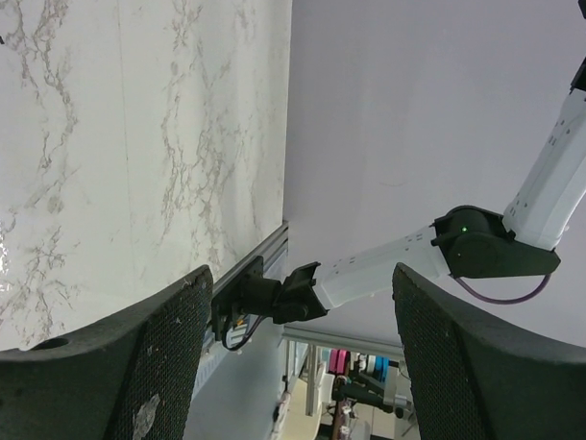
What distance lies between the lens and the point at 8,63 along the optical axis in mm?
227

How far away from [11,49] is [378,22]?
69.1cm

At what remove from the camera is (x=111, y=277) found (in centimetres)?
33.7

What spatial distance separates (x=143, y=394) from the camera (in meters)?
0.08

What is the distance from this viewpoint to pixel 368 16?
752 millimetres

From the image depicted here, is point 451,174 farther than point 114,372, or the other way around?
point 451,174

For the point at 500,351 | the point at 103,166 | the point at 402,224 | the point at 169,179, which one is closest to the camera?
the point at 500,351

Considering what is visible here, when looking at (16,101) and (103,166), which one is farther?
(103,166)

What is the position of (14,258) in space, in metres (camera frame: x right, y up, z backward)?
(-0.180, -0.025, -0.246)

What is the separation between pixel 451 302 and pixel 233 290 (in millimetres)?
520

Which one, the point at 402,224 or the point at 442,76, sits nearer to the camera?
the point at 442,76

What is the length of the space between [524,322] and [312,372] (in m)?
0.88

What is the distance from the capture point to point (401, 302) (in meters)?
0.13

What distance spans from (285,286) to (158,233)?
0.25 metres

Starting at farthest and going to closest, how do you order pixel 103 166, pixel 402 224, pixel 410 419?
pixel 410 419 > pixel 402 224 > pixel 103 166

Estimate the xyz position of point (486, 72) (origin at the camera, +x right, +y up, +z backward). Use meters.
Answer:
(0.381, 0.291, -0.723)

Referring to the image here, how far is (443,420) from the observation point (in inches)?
3.44

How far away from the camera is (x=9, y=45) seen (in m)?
0.23

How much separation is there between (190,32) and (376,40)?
0.48 meters

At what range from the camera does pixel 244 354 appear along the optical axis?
69.9 centimetres

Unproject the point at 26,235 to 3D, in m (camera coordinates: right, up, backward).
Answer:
(-0.176, -0.010, -0.252)

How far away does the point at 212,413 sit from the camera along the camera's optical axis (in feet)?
1.93

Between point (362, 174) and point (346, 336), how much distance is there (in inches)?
16.23
